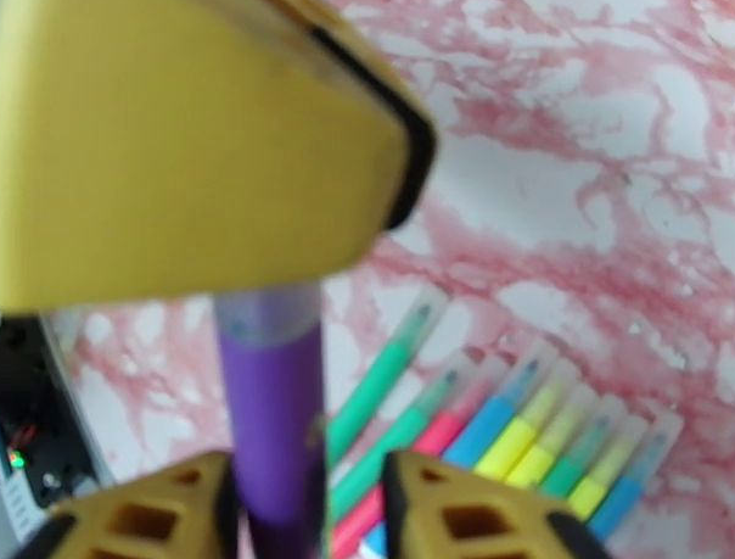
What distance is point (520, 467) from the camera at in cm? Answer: Looks like 21.2 cm.
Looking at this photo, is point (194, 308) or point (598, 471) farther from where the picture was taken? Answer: Point (194, 308) is farther.
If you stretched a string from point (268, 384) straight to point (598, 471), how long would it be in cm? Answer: Estimated: 19.3 cm.
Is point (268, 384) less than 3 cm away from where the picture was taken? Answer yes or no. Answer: No.
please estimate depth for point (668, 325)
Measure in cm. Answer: Approximately 22.2 cm.
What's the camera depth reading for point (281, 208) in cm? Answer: Its depth is about 4.1 cm.
